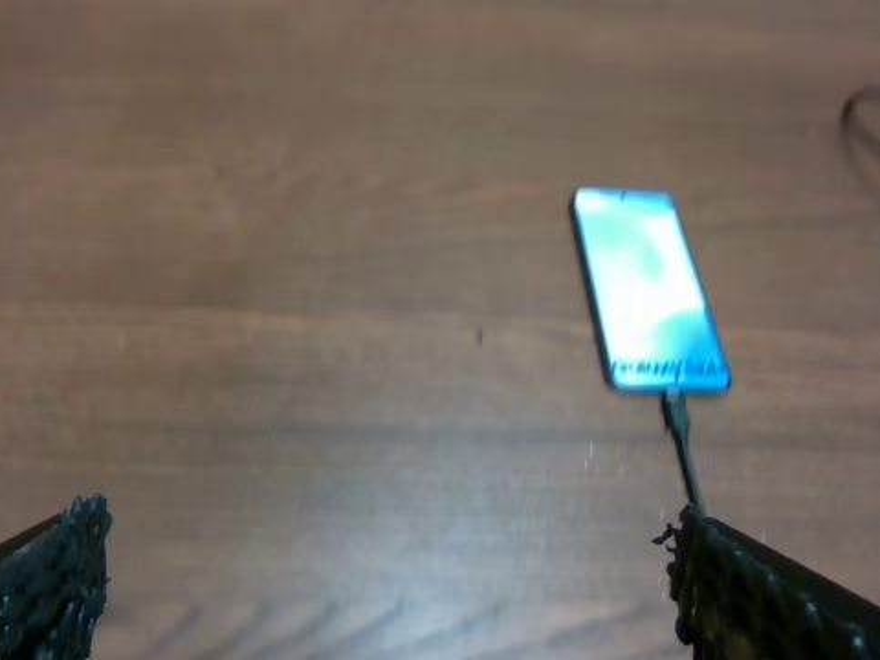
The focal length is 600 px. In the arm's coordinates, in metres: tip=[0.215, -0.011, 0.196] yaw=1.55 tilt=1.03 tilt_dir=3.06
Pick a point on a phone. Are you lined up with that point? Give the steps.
Phone: pixel (653, 318)
Going straight down, the gripper lands at: (343, 652)
Gap right in the picture: about 0.180 m
Gap up in the picture: about 0.187 m
Picture right, in the arm's axes = (cos(yaw), sin(yaw)) = (cos(1.55), sin(1.55)) = (0.021, 1.000)
Picture up, in the arm's axes = (-sin(yaw), cos(yaw)) = (-1.000, 0.021)
Move = gap right * picture right + gap up * picture up = 0.180 * (0.021, 1.000) + 0.187 * (-1.000, 0.021) = (-0.183, 0.184) m
Target = tip + move = (0.215, -0.011) + (-0.183, 0.184) = (0.032, 0.173) m
Distance to move = sqrt((-0.183)^2 + 0.184^2) = 0.260 m
Lined up (within 0.02 m)? 0.260 >= 0.02, so no
